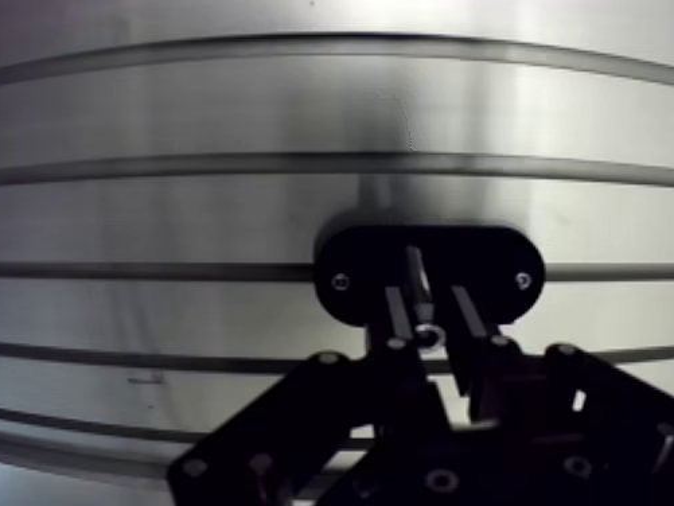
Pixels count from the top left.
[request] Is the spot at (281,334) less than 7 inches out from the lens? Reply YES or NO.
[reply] NO.
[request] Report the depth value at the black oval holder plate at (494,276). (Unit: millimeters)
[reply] Maybe 219 millimeters.
